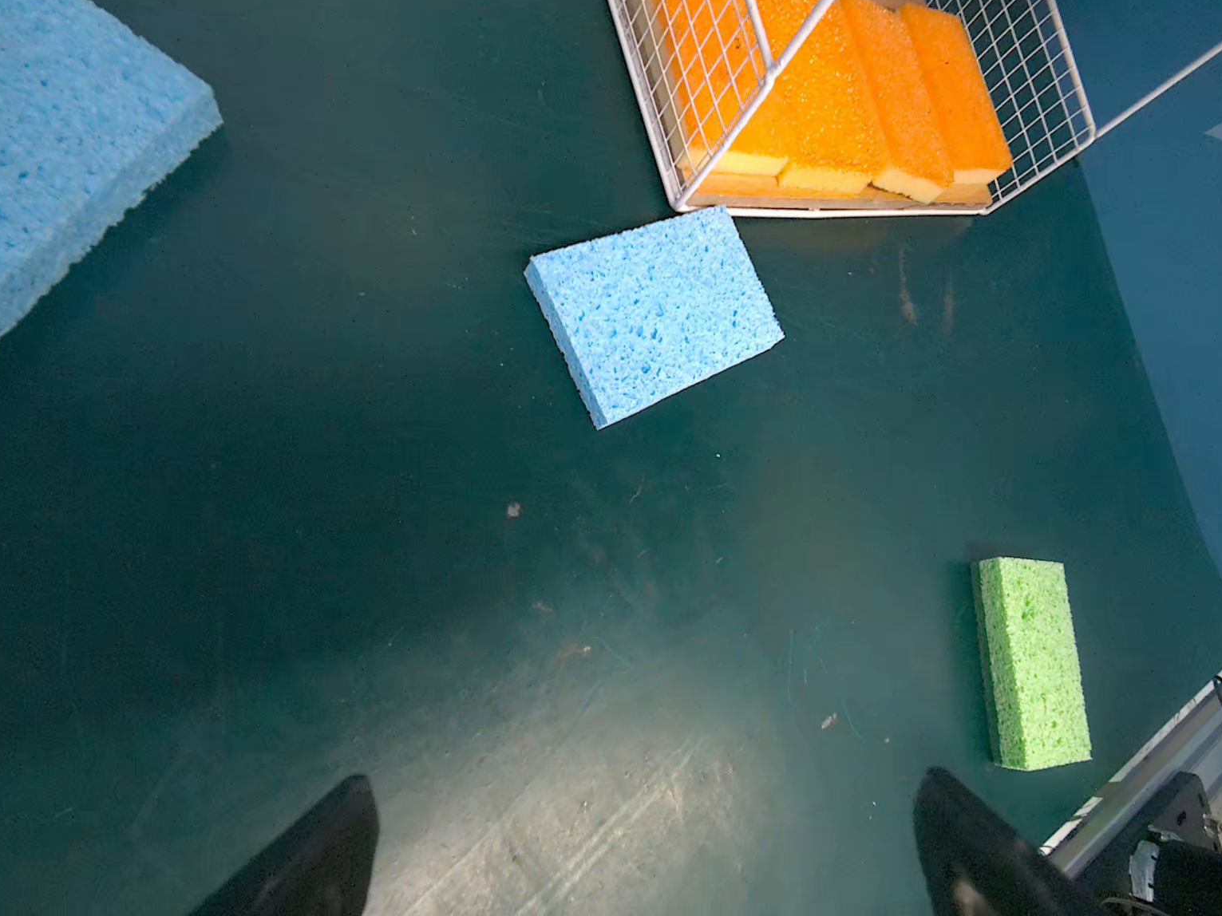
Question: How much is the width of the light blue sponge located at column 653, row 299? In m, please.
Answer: Around 0.07 m.

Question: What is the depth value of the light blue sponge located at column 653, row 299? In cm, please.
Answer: Around 25 cm.

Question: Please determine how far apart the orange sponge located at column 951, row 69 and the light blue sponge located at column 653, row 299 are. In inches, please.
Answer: Around 12 in.

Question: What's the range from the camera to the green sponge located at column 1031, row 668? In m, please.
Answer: Around 0.32 m.

